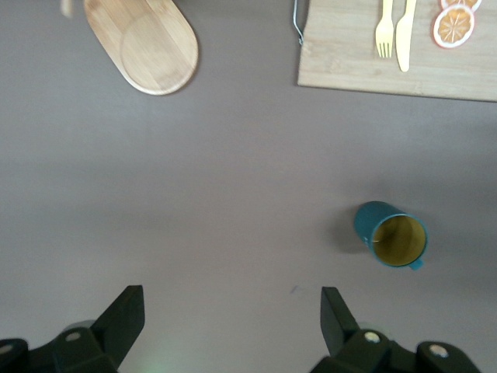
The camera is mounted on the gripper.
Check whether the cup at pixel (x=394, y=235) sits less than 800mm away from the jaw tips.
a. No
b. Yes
b. Yes

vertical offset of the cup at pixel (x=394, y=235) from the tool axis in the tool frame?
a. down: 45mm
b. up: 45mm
a. down: 45mm

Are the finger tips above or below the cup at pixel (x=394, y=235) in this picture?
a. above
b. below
b. below

